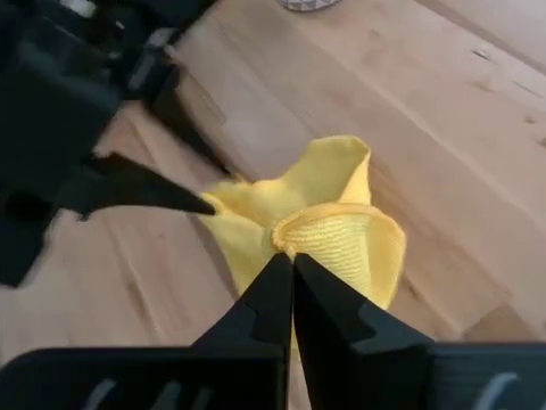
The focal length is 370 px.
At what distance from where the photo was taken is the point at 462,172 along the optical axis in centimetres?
28.7

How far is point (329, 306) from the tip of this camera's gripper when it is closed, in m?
0.04

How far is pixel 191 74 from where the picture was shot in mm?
454

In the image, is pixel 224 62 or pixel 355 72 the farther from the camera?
pixel 224 62

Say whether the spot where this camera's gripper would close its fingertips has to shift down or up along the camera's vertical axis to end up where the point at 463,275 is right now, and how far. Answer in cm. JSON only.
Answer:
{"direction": "down", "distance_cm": 3.1}

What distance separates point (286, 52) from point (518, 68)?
0.702ft

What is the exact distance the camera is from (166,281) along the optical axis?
37.0cm

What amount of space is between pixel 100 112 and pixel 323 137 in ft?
0.74

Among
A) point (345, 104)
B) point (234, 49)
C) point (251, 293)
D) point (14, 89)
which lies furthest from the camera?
point (234, 49)

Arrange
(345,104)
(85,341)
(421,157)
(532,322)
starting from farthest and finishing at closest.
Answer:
(85,341), (345,104), (421,157), (532,322)

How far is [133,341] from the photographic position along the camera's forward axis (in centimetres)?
36.4

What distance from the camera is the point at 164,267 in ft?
1.24

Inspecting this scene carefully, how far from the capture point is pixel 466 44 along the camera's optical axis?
316 mm

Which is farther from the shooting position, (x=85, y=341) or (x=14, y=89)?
(x=85, y=341)

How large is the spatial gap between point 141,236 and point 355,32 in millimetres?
309

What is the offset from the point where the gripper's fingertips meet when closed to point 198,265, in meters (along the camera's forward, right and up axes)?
(0.251, -0.080, -0.041)

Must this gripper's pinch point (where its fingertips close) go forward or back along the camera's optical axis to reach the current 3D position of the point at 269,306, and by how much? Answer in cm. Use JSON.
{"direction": "back", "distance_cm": 3.8}

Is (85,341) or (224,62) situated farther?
(224,62)

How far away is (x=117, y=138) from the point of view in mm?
476

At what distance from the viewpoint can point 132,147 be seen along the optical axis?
45.8cm

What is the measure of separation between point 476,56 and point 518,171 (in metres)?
0.11

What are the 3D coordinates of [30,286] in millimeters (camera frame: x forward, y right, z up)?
(458, -313, -105)

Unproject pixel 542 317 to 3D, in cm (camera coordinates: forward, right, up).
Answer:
(24.1, 17.2, -7.2)

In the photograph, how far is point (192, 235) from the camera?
375mm

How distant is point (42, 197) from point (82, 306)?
0.954ft

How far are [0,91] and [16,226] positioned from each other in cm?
6.7

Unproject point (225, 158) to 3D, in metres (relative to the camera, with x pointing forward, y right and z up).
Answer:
(0.388, -0.050, 0.049)
